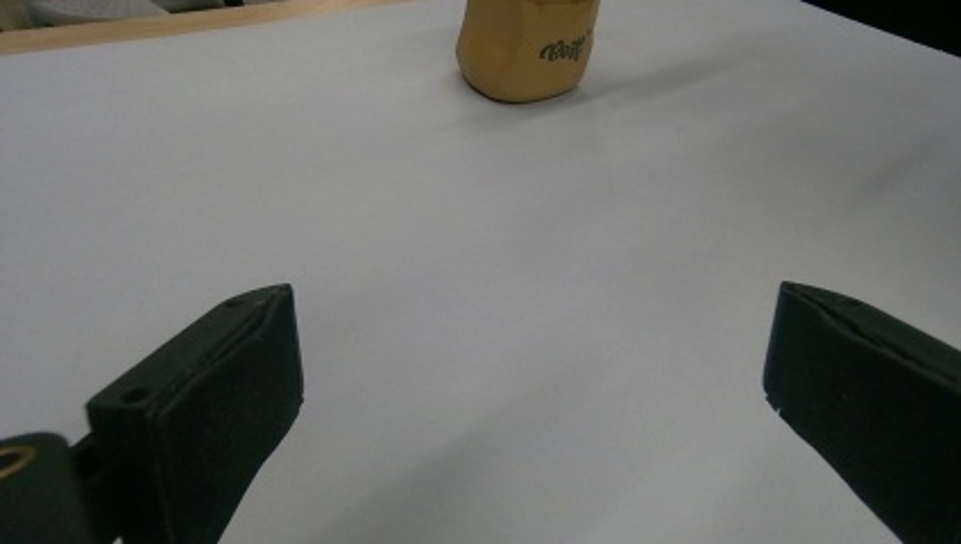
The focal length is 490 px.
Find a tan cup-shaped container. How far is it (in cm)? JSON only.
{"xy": [524, 44], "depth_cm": 27.5}
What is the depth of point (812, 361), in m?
0.081
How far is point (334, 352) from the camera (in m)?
0.169
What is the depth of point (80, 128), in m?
0.245
